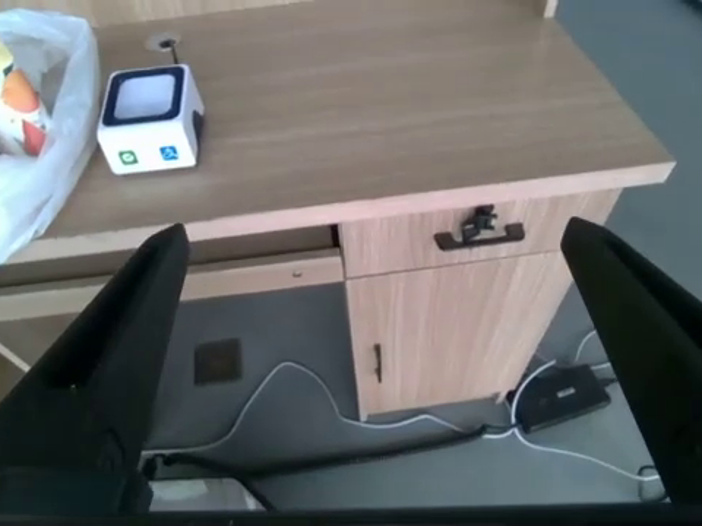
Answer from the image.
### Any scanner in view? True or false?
True

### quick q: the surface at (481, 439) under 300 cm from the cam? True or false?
True

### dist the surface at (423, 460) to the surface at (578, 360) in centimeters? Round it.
49

